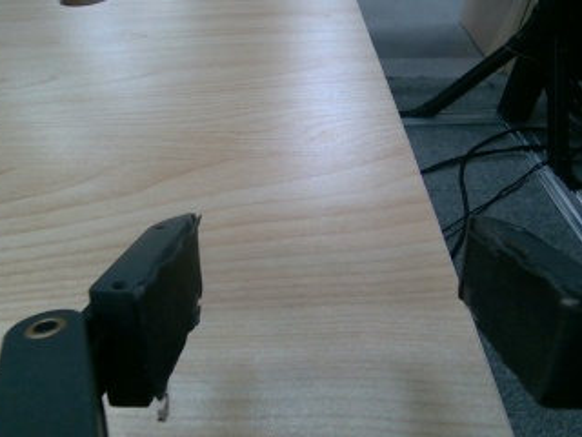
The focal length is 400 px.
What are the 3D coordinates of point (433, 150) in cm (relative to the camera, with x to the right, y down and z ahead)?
(48.7, -23.3, 133.6)

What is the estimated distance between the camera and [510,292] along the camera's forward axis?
7.7cm

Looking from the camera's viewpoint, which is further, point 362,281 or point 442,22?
point 442,22

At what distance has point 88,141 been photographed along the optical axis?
209mm

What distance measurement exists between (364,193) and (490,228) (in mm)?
87

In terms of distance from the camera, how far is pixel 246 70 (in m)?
0.26

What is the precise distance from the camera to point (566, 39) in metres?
1.02

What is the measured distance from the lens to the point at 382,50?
1739mm

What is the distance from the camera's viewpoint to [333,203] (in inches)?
6.67

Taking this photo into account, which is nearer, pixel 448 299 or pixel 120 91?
pixel 448 299

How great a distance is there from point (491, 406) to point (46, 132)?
24.1 cm

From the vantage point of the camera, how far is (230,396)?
0.12 metres

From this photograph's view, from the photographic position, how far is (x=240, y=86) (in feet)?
0.80

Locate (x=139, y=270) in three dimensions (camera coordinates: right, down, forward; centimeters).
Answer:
(-2.8, 0.9, 7.3)

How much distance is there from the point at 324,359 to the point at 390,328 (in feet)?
0.08

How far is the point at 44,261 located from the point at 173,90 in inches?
5.22

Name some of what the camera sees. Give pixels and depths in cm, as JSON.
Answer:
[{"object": "table", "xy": [140, 119], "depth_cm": 22.2}]

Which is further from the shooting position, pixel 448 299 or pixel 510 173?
pixel 510 173
